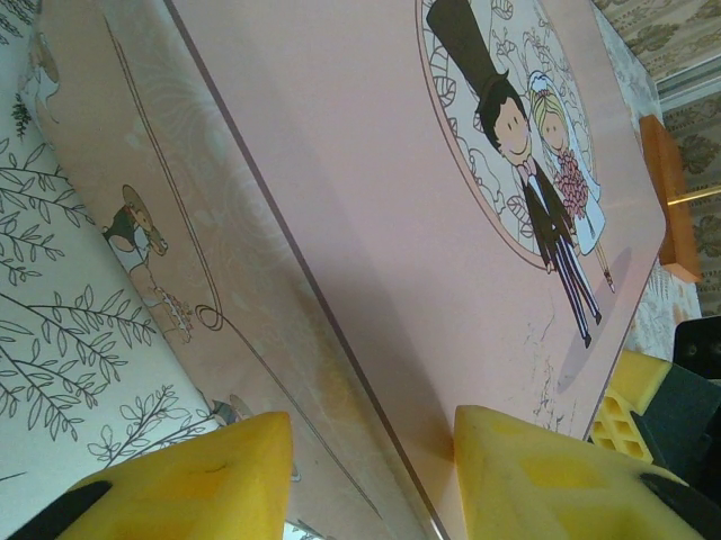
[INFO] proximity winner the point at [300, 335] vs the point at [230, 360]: the point at [300, 335]
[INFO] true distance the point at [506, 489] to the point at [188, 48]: 0.085 m
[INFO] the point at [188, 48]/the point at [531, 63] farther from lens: the point at [531, 63]
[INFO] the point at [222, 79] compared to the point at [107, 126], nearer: the point at [222, 79]
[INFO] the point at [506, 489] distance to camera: 0.061 m
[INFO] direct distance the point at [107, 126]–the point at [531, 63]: 0.143 m
